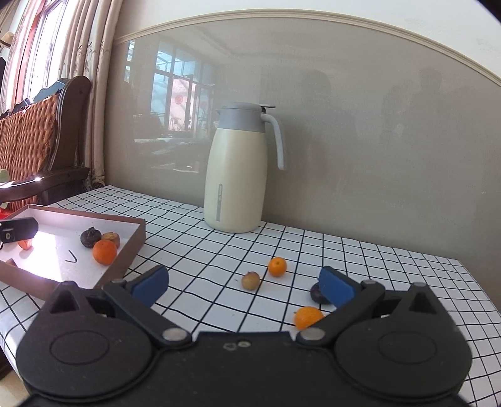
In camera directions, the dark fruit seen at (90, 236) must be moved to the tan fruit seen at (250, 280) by 28.7 centimeters to the right, 5.4 centimeters down and 2.6 centimeters back.
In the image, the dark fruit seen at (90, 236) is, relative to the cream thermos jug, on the left.
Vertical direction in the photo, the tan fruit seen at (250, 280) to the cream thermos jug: up.
